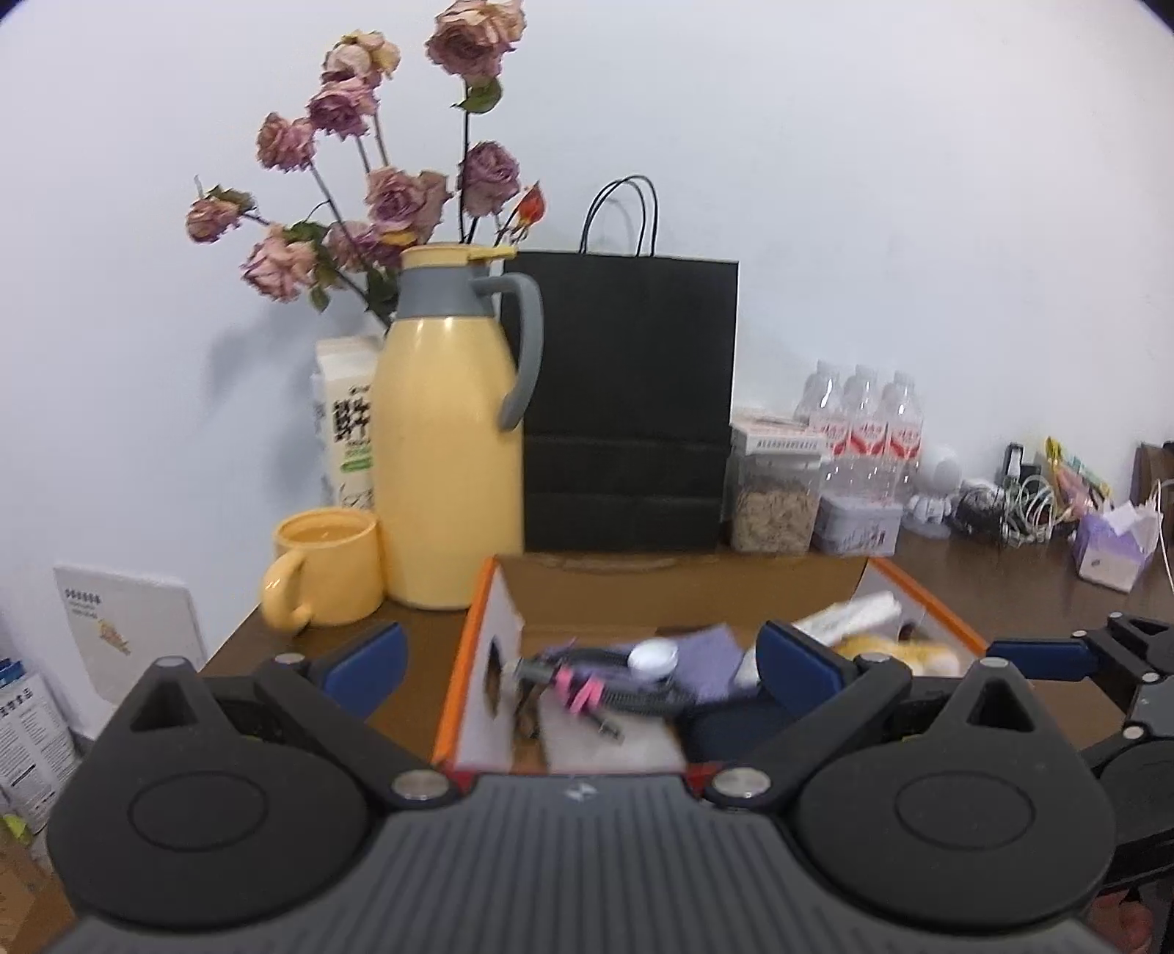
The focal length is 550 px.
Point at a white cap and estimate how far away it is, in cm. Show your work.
Pixel: (655, 656)
Edges: (627, 660), (678, 660)
Size in the image = 678 − 627 = 51 px
Physical size ≈ 3.1 cm
Distance = focal length × physical size / size in the image = 550 × 3.1 / 51 = 33.4 cm
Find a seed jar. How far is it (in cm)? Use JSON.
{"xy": [773, 487], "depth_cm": 58.9}
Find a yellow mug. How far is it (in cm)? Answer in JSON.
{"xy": [322, 576], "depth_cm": 41.0}
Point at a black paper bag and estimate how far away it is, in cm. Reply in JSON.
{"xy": [630, 403], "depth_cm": 57.6}
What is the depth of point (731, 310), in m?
0.537
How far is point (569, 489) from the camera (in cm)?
59.8
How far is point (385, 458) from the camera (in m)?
0.440
